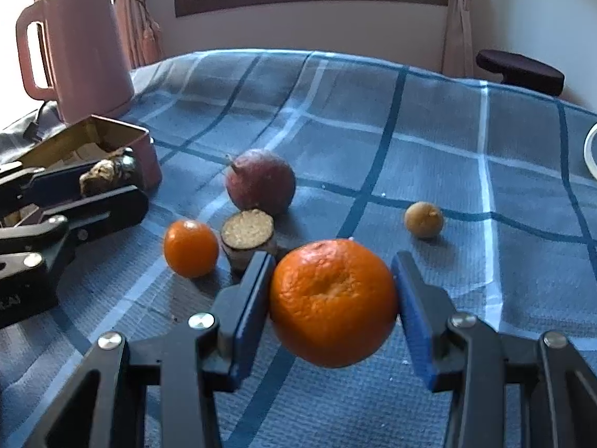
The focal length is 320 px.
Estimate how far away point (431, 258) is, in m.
0.20
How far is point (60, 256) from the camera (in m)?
0.08
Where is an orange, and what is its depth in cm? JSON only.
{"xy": [332, 291], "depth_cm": 9.5}
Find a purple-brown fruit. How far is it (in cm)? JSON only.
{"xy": [260, 180], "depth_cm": 20.9}
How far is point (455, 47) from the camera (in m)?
2.12
